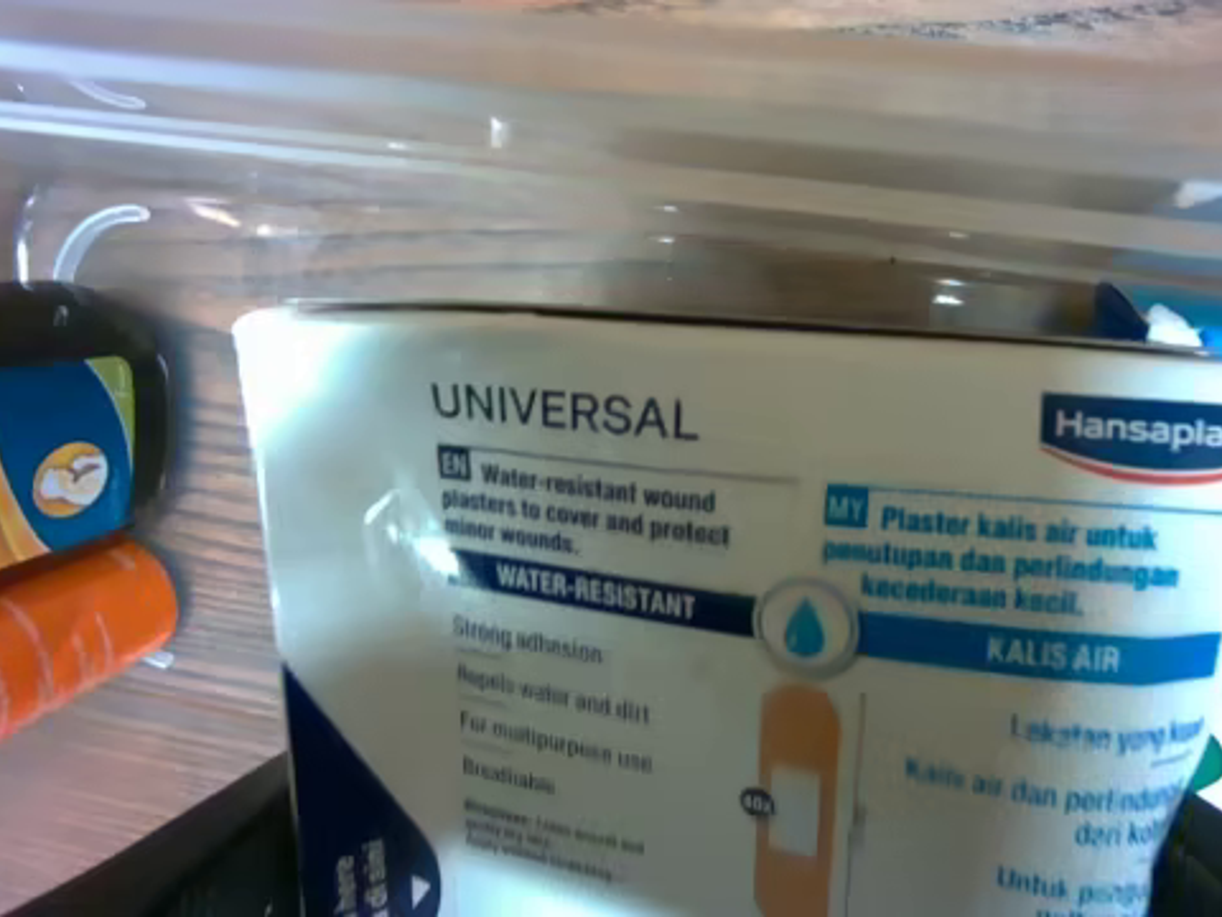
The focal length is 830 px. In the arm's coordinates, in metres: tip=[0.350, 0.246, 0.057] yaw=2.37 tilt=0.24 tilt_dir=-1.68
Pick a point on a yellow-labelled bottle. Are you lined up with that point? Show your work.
Yellow-labelled bottle: at (21, 447)
Going straight down, the gripper lands at: (751, 557)
Gap right in the image ≈ -0.128 m
Gap up in the image ≈ 0.023 m
Image right, in the arm's axes = (cos(yaw), sin(yaw)) = (cos(2.37), sin(2.37)) = (-0.717, 0.697)
Image up, in the arm's axes = (-sin(yaw), cos(yaw)) = (-0.697, -0.717)
Move = gap right * image right + gap up * image up = -0.128 * (-0.717, 0.697) + 0.023 * (-0.697, -0.717) = (0.076, -0.106) m
New position = tip + move = (0.350, 0.246) + (0.076, -0.106) = (0.426, 0.140) m
Length of the move = sqrt(0.076^2 + (-0.106)^2) = 0.130 m
Lined up (within 0.02 m)? 0.130 >= 0.02, so no
